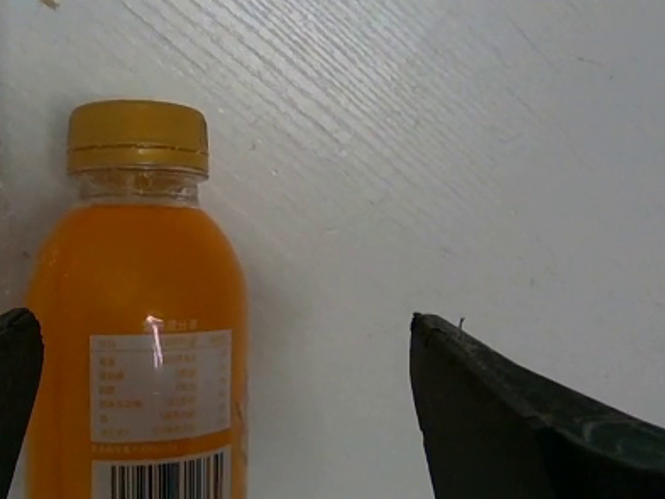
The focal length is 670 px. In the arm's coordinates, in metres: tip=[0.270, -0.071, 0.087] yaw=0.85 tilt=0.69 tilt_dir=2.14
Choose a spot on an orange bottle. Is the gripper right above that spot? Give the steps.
Orange bottle: at (136, 452)
Going straight down, the gripper lands at: (206, 298)
Offset right in the image ≈ -0.021 m
Offset up in the image ≈ -0.034 m
Image right, in the arm's axes = (cos(yaw), sin(yaw)) = (cos(0.85), sin(0.85)) = (0.660, 0.751)
Image up, in the arm's axes = (-sin(yaw), cos(yaw)) = (-0.751, 0.660)
Move = offset right × image right + offset up × image up = -0.021 × (0.660, 0.751) + (-0.034) × (-0.751, 0.660) = (0.012, -0.038) m
Goal = tip + move = (0.270, -0.071) + (0.012, -0.038) = (0.282, -0.109) m
Length of the move = √(0.012² + (-0.038)²) = 0.040 m
Lined up (within 0.02 m)? 0.040 ≥ 0.02, so no
